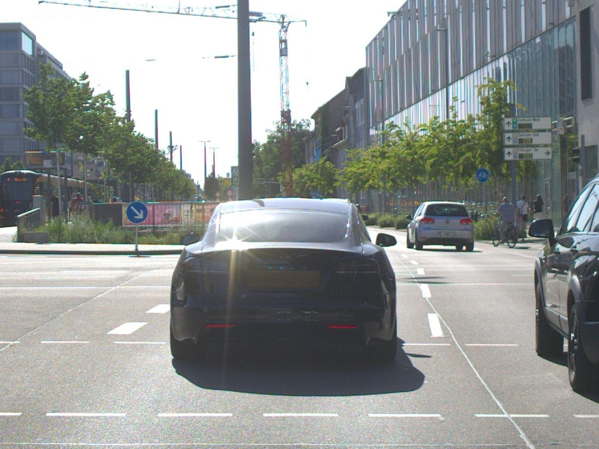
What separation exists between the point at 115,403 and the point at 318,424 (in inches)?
66.1

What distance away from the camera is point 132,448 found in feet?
30.9

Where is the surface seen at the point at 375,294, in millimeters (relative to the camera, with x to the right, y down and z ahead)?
(610, 564, 12671)

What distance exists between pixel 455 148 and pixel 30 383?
2495 inches

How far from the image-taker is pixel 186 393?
11.7m

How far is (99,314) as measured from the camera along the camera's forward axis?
19.1m

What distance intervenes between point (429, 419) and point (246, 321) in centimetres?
247

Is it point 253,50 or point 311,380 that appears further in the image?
point 253,50

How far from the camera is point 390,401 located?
11.4 m

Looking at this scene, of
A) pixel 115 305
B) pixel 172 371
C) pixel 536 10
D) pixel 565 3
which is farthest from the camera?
pixel 536 10

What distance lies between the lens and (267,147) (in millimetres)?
48349

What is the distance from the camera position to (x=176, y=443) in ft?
31.1

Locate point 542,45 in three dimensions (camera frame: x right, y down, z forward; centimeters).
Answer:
(1178, -869, 7649)

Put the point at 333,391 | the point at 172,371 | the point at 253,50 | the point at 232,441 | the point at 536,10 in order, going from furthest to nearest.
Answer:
1. the point at 536,10
2. the point at 253,50
3. the point at 172,371
4. the point at 333,391
5. the point at 232,441

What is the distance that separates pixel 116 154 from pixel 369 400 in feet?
206

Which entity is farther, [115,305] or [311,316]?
[115,305]

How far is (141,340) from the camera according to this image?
625 inches

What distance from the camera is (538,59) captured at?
78130 mm

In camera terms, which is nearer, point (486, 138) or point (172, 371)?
point (172, 371)

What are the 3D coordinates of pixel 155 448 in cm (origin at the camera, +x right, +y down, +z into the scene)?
(-87, 134, 944)

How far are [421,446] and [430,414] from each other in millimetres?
1364

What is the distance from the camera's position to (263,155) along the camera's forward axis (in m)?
48.3

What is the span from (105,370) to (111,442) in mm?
3664
